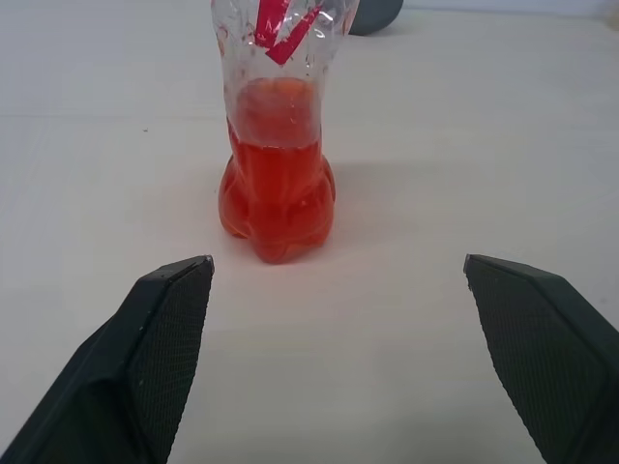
Operator: quick check: the spot at (534, 326) or the spot at (320, 159) closer to cam?
Robot: the spot at (534, 326)
Operator: How far into the scene is the red drink @ (279, 197), counting from the camera in inches? Roughly is fine.
Robot: 7 in
Operator: Does the camera see the spot at (544, 333) from a shorter distance than the spot at (240, 163)? True or false?
Robot: true
Operator: Please tell me the depth of the spot at (495, 319) as seen from the camera. (Unit: inches) Roughly is fine.
Robot: 3 in
Operator: The spot at (541, 409) and the spot at (236, 98): which is further from the camera?
Robot: the spot at (236, 98)
